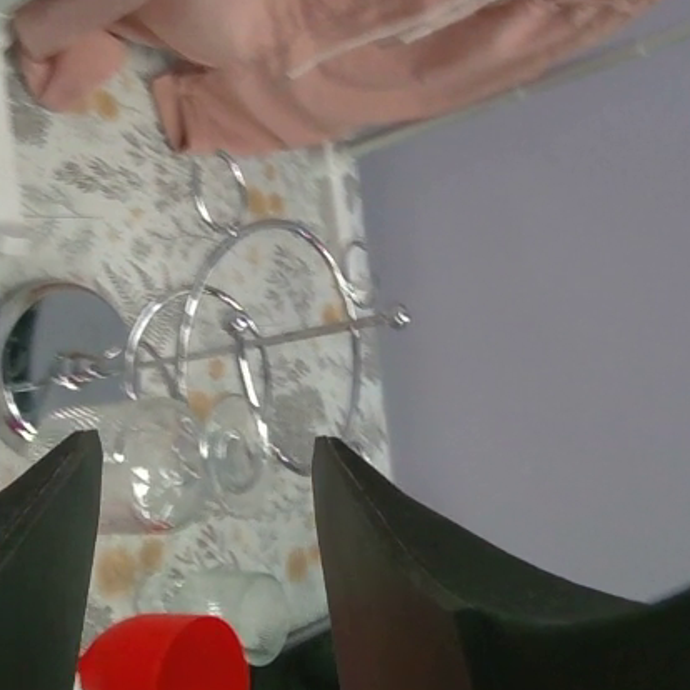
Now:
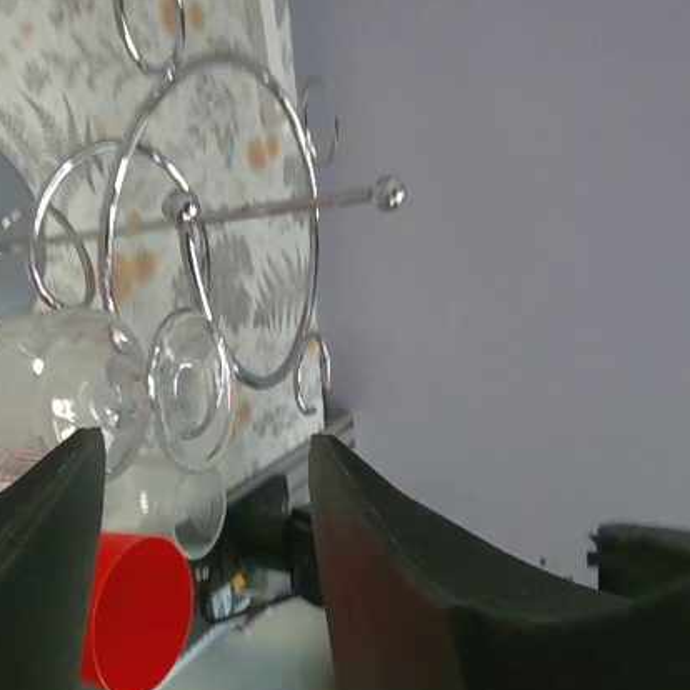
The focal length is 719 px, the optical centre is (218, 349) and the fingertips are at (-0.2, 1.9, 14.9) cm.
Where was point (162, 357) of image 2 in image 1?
[212, 428]
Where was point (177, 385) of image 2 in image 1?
[224, 451]
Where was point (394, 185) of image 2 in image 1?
[400, 308]
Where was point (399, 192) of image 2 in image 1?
[402, 312]
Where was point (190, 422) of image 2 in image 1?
[236, 479]
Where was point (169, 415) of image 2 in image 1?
[218, 474]
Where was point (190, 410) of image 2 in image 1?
[236, 469]
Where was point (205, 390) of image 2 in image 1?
[248, 456]
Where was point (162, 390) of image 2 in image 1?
[212, 455]
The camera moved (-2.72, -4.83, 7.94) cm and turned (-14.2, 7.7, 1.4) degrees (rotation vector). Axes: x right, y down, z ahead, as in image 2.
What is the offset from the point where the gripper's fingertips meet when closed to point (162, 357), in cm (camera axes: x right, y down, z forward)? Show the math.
In image 1: (212, 428)
Lens distortion: small
Without the rotation = (212, 428) rotated by (14.2, -7.7, -1.4) degrees = (114, 250)
Parallax in y = 250 - 357 = -107 px
Pixels from centre = 250 - 349 = -99 px
Depth = (focal length * move down - pixels from centre * move ahead) / parallax = (719 * (-4.83) - (-99) * 7.94) / (-107) = (-3472.77 - (-786.06)) / (-107) = -2686.71 / (-107) = 25.1 cm
Right of the camera = (x - centre x) * depth / focal length = (162 - 218) * 25.1 / 719 = -2.0 cm
Down from the camera = (y - centre y) * depth / focal length = (357 - 349) * 25.1 / 719 = 0.3 cm
From the fingertips = (right, down, depth) - fingertips = (-2.0, 0.3, 25.1) - (-0.2, 1.9, 14.9) = (-1.8, -1.6, 10.2) cm
Would closing now pinch that exact spot? no
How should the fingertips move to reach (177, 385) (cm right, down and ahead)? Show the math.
In image 1: (224, 451)
Lens distortion: small
Without the rotation = (224, 451) rotated by (14.2, -7.7, -1.4) degrees = (127, 273)
Parallax in y = 273 - 385 = -112 px
Pixels from centre = 273 - 349 = -76 px
Depth = (focal length * move down - pixels from centre * move ahead) / parallax = (719 * (-4.83) - (-76) * 7.94) / (-112) = (-3472.77 - (-603.44)) / (-112) = -2869.33 / (-112) = 25.6 cm
Right of the camera = (x - centre x) * depth / focal length = (177 - 218) * 25.6 / 719 = -1.5 cm
Down from the camera = (y - centre y) * depth / focal length = (385 - 349) * 25.6 / 719 = 1.3 cm
From the fingertips = (right, down, depth) - fingertips = (-1.5, 1.3, 25.6) - (-0.2, 1.9, 14.9) = (-1.3, -0.6, 10.7) cm
Would closing now pinch that exact spot? no
